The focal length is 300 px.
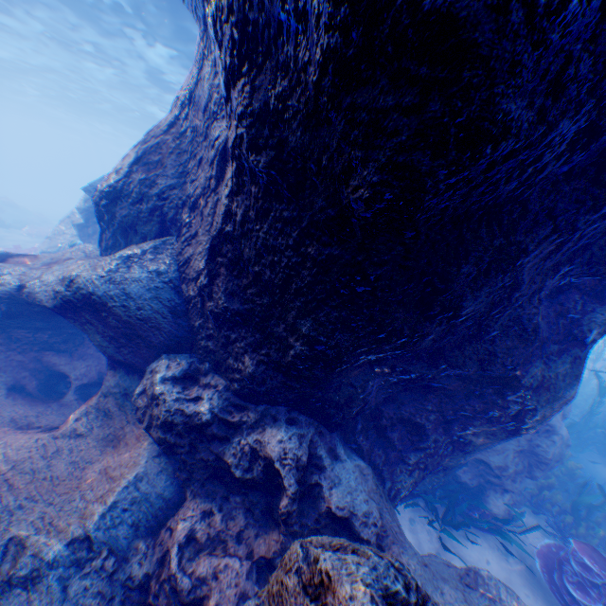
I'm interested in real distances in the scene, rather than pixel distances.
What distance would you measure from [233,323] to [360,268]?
75.1 inches

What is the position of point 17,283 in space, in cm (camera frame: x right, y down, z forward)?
(-528, -36, 560)

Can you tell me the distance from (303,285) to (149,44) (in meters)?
21.2

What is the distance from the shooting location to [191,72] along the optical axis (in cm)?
492

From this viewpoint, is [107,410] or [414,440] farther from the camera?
[107,410]

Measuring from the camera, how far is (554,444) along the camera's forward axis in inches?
263

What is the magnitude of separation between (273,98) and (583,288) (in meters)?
4.19

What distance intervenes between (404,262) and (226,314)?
224cm

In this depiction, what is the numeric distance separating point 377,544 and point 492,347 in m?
2.54

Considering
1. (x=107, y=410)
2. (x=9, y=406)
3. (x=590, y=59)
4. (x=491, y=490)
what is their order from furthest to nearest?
(x=491, y=490) > (x=9, y=406) > (x=107, y=410) > (x=590, y=59)

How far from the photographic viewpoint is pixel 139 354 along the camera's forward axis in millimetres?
4789

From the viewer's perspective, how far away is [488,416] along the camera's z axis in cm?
427

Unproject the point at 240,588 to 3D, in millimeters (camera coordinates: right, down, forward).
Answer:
(-644, 2919, 3098)

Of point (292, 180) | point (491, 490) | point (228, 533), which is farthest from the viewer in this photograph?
point (491, 490)

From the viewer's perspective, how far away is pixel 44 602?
2.97 meters

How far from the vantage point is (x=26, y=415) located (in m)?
5.59

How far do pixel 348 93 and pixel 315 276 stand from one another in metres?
1.30

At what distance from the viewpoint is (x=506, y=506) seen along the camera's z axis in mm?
6422

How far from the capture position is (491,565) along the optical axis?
18.3ft

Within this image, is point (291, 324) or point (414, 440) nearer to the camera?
point (291, 324)

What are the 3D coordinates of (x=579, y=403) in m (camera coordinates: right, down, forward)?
(13.14, 4.80, 14.42)

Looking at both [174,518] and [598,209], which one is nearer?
[598,209]

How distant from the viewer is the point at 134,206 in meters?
5.30
